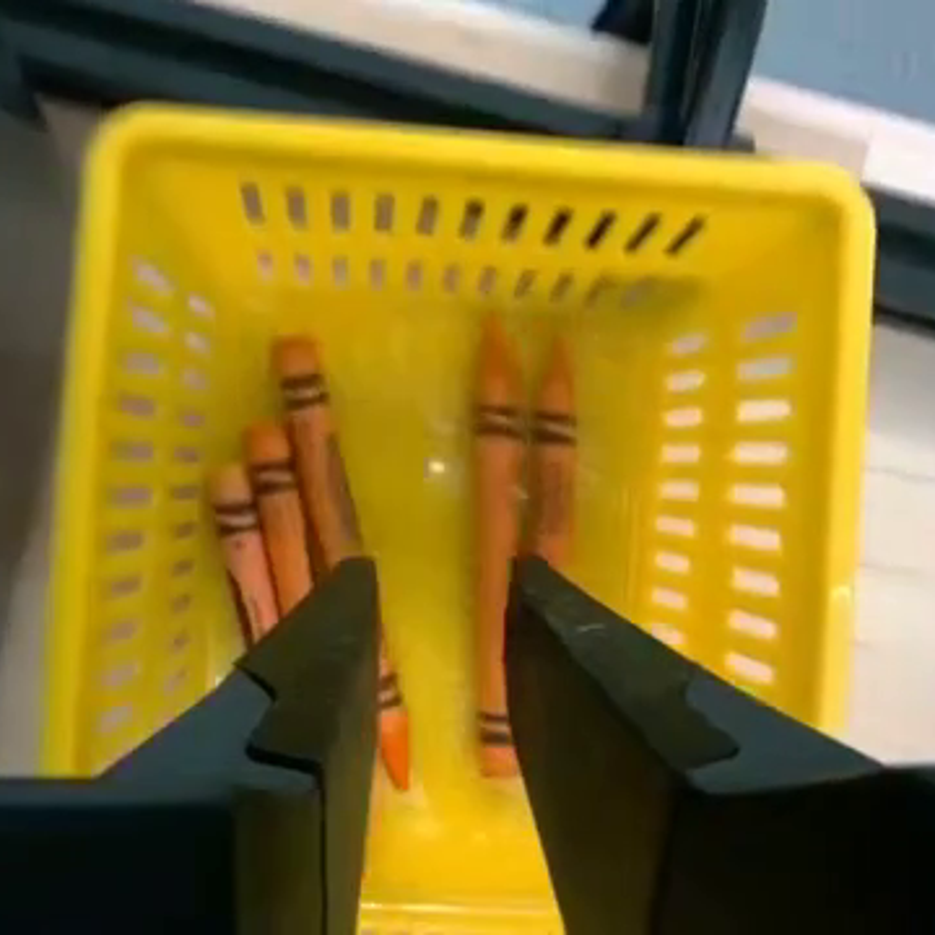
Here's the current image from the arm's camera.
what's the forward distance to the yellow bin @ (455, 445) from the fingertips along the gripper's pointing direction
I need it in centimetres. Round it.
7

